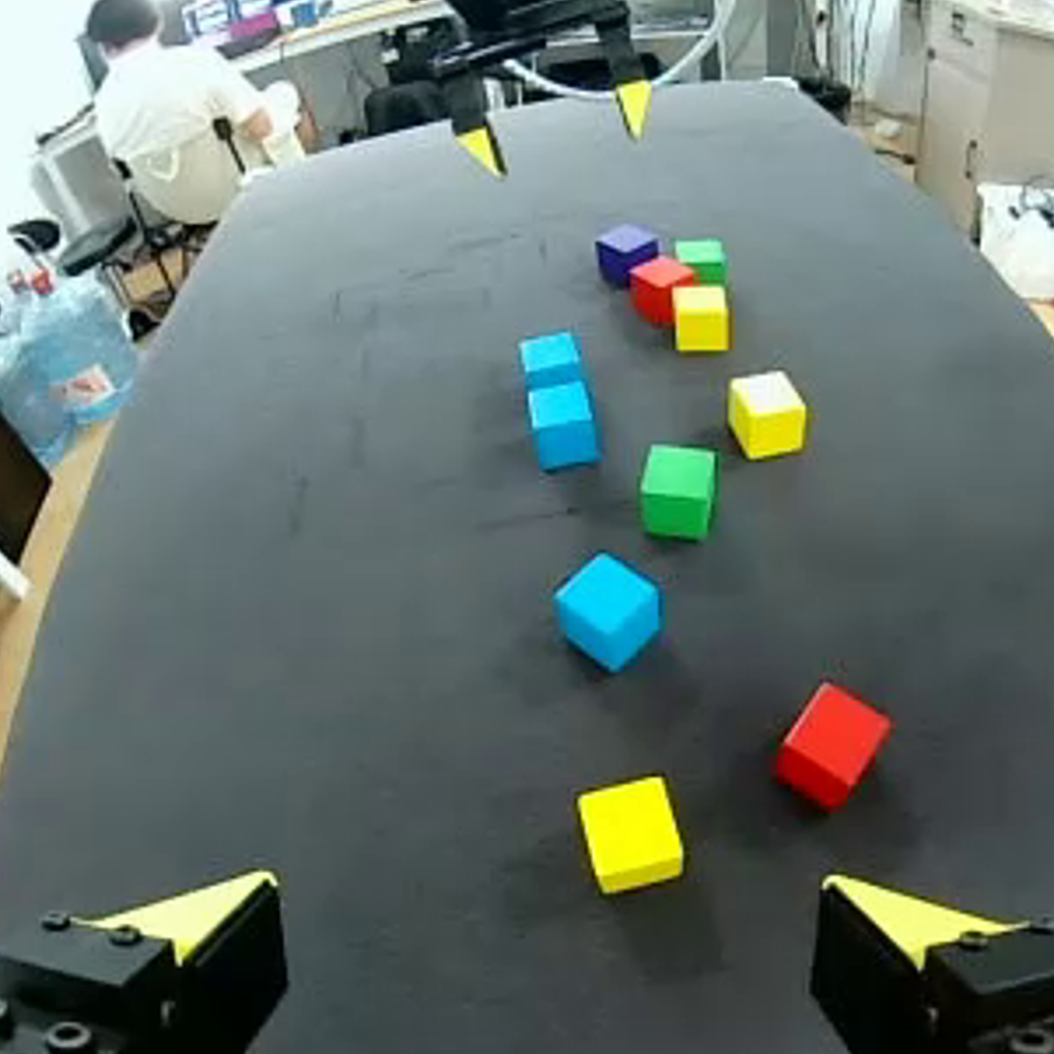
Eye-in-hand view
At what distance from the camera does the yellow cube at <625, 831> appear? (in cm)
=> 24.3 cm
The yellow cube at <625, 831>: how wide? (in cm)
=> 3.1 cm
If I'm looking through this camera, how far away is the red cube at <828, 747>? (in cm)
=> 24.6 cm
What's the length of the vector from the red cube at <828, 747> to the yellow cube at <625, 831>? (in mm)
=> 78 mm
